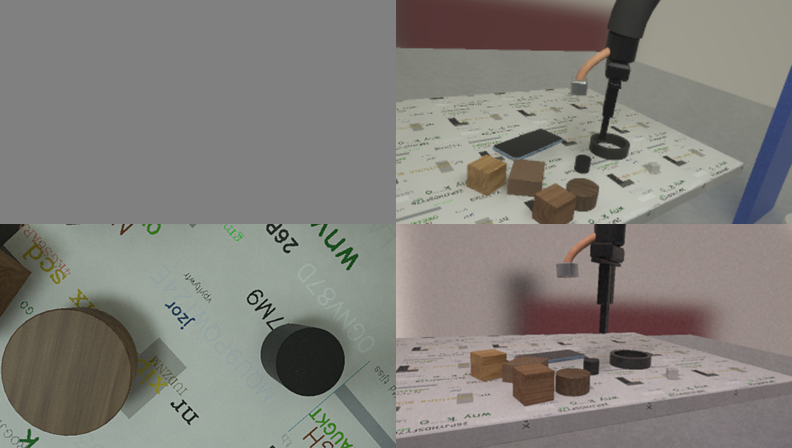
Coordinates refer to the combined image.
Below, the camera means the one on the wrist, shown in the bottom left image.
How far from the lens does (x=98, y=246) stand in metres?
0.171

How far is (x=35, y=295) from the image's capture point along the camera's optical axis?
17.1cm

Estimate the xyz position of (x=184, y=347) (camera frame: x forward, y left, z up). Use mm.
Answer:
(180, 7, -6)

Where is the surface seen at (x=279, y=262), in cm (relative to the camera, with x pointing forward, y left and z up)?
(18.0, -4.1, 3.8)

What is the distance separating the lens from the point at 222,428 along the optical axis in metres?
0.187

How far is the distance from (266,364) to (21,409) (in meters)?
0.115

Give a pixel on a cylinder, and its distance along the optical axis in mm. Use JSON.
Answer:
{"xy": [303, 358], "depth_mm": 159}

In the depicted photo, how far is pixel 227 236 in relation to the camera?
17.7 cm

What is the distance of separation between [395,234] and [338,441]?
11.3cm

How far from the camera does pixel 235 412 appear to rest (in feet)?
0.611

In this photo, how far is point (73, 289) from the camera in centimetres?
17.2

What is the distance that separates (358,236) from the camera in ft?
0.599

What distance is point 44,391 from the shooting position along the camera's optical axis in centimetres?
14.6
